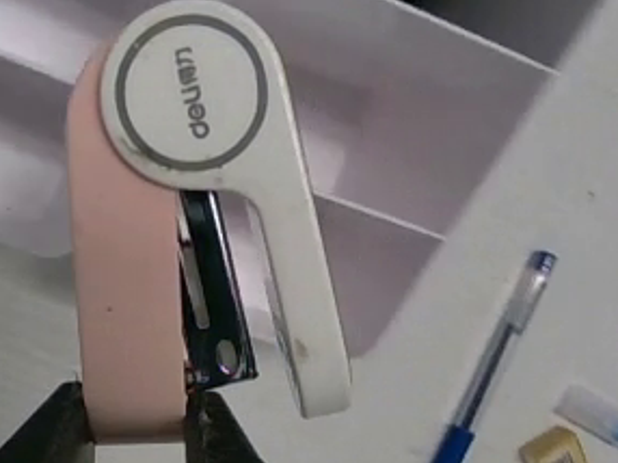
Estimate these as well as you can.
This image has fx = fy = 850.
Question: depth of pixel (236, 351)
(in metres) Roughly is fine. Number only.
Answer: 0.14

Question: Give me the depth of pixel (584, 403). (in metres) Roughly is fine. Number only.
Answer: 0.40

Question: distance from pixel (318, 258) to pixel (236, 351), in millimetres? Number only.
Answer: 21

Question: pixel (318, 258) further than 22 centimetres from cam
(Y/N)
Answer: N.

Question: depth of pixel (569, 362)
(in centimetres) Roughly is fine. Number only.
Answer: 40

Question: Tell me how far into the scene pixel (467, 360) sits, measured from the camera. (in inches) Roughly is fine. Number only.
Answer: 15

